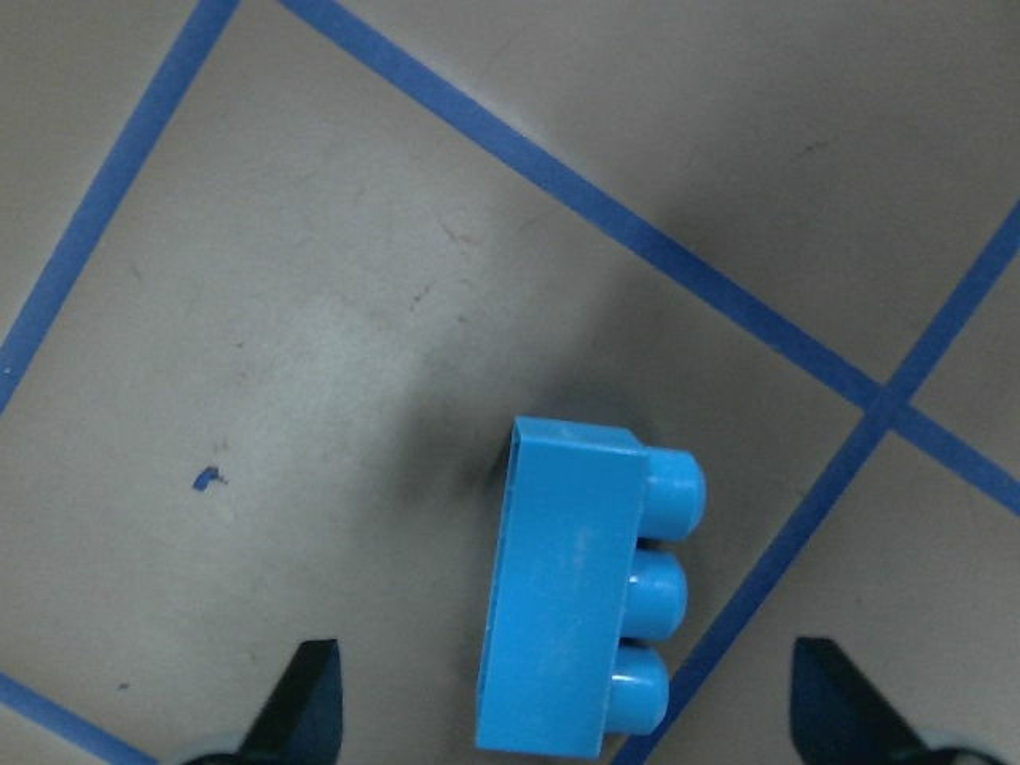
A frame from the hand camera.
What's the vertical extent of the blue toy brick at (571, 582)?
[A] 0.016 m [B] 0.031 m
[B] 0.031 m
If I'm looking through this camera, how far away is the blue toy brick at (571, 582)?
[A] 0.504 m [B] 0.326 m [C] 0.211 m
[C] 0.211 m
